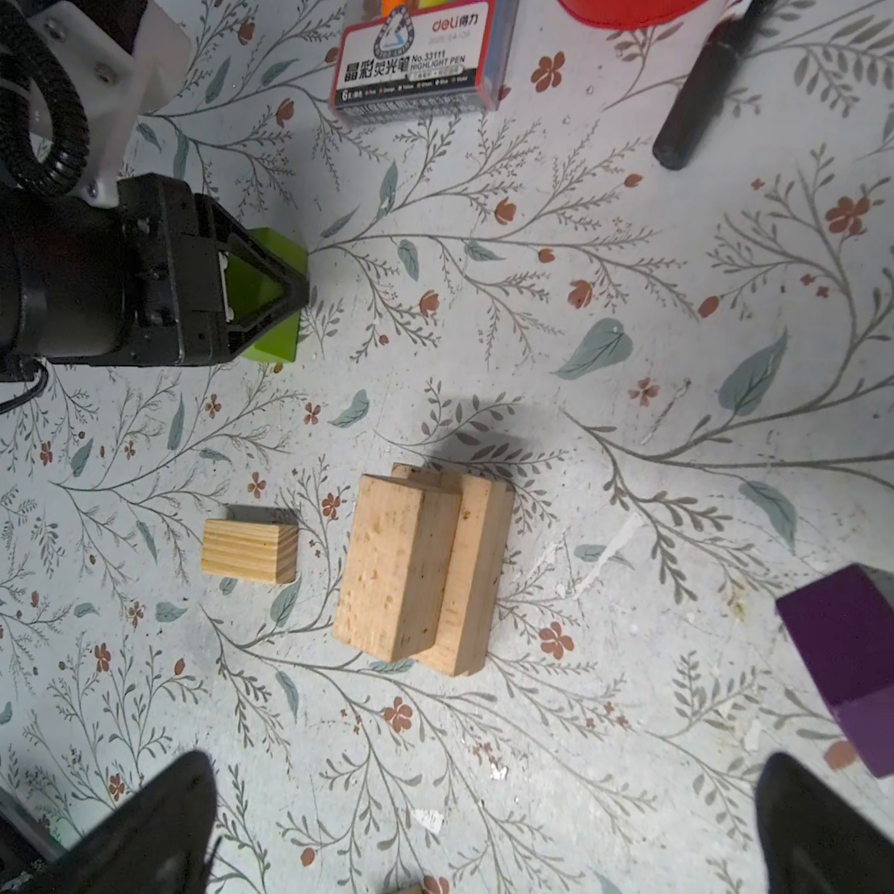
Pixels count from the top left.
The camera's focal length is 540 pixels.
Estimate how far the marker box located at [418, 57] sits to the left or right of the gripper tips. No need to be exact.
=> Left by 3 cm.
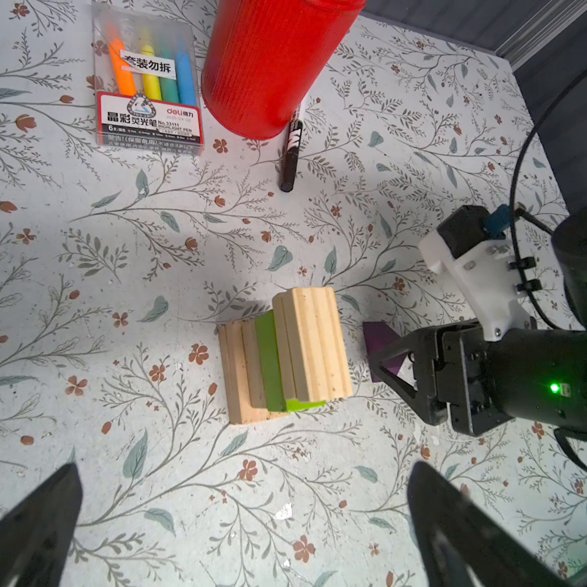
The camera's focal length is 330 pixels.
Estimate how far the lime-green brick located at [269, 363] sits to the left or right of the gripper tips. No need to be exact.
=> Right by 2 cm.
